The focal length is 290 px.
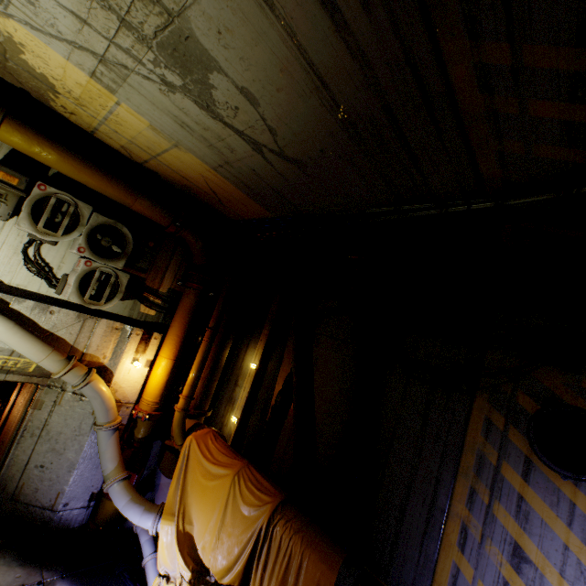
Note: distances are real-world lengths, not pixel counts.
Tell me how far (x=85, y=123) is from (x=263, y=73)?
12.9ft

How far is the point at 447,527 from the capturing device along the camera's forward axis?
4.03 m

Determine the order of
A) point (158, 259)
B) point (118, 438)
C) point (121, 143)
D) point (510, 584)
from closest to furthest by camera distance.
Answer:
point (510, 584), point (121, 143), point (118, 438), point (158, 259)

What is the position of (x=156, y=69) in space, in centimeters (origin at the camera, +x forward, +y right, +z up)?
(324, -151, 248)

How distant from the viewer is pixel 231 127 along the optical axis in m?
3.80

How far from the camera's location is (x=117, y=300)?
18.6ft

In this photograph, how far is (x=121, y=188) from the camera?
5.44m

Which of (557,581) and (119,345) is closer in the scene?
(557,581)

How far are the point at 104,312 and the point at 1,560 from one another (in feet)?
13.9

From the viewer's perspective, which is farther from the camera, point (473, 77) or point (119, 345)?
point (119, 345)

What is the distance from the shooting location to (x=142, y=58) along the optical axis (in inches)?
124

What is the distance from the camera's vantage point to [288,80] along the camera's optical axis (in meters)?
2.81

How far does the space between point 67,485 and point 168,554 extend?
2.43m

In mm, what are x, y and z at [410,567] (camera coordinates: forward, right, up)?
(4137, 1661, -3872)

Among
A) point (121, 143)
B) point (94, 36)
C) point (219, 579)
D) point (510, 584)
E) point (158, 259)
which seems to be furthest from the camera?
point (158, 259)

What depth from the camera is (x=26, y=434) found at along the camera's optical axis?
18.4 feet

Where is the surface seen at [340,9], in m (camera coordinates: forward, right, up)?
(2.10, 0.34, 2.03)

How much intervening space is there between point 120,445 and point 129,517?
50.1 inches

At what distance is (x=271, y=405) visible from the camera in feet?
22.1

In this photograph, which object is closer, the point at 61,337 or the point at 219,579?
the point at 219,579

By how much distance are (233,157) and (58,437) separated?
6.22 metres

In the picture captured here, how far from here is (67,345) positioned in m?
5.47

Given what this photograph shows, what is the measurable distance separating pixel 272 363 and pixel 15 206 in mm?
5587
